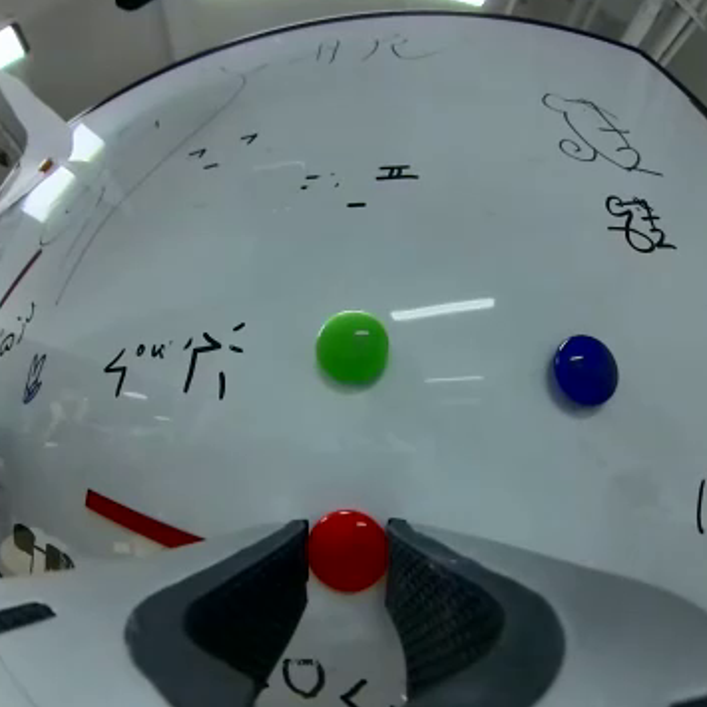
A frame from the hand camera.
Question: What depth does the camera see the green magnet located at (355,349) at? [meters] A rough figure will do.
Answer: 0.12 m.

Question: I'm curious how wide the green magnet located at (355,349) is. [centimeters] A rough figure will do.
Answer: 3 cm.

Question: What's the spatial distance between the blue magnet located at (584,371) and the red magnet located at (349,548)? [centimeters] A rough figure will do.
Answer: 11 cm.

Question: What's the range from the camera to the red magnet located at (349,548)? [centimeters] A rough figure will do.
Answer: 10 cm.

